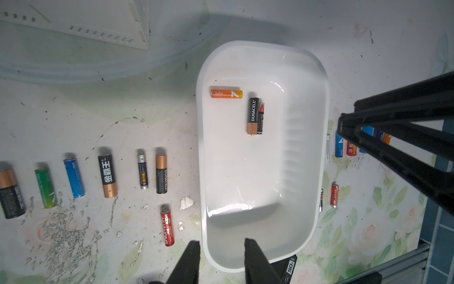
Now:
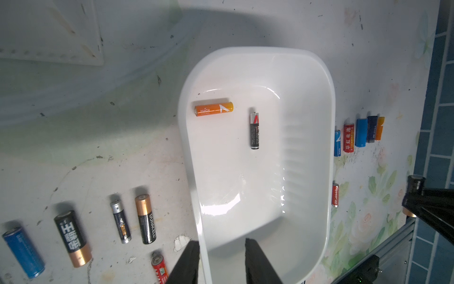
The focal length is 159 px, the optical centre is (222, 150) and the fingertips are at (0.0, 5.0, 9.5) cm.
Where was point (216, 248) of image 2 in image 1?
[215, 216]
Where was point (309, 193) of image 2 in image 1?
[302, 183]
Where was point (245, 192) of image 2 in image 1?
[246, 171]
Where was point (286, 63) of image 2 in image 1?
[289, 60]
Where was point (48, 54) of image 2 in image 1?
[115, 36]
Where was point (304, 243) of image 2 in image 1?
[294, 226]
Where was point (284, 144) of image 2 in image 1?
[286, 135]
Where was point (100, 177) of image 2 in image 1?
[132, 133]
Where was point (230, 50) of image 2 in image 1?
[240, 42]
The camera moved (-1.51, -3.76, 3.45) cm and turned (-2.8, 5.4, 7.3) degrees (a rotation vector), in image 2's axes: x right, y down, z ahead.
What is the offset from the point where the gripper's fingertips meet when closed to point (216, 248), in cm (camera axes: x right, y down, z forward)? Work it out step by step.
Match in image 1: (215, 216)
Lens distortion: small
Without the rotation = (215, 216) rotated by (2.8, -5.4, -7.3) degrees = (208, 209)
Parallax in y = 209 - 248 = -39 px
Pixels from centre = 209 - 150 = 59 px
Depth = (focal length × move down - pixels from centre × move ahead) / parallax = (159 × (-3.76) - 59 × 3.45) / (-39) = (-597.84 - 203.55) / (-39) = -801.39 / (-39) = 20.5 cm
Right of the camera ≈ -0.7 cm
Down from the camera ≈ 11.7 cm
From the fingertips = (right, down, depth) - fingertips = (-0.7, 11.7, 20.5) - (0.0, 5.0, 9.5) = (-0.7, 6.7, 11.0) cm
Is that point where the fingertips would close? no
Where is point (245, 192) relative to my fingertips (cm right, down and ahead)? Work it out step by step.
Match in image 1: (246, 171)
Lens distortion: small
Without the rotation = (246, 171) rotated by (2.8, -5.4, -7.3) degrees = (233, 161)
Parallax in y = 161 - 192 = -31 px
Pixels from centre = 161 - 150 = 11 px
Depth = (focal length × move down - pixels from centre × move ahead) / parallax = (159 × (-3.76) - 11 × 3.45) / (-31) = (-597.84 - 37.95) / (-31) = -635.79 / (-31) = 20.5 cm
Right of the camera ≈ 3.0 cm
Down from the camera ≈ 5.1 cm
From the fingertips = (right, down, depth) - fingertips = (3.0, 5.1, 20.5) - (0.0, 5.0, 9.5) = (3.0, 0.1, 11.0) cm
Is that point where the fingertips would close? no
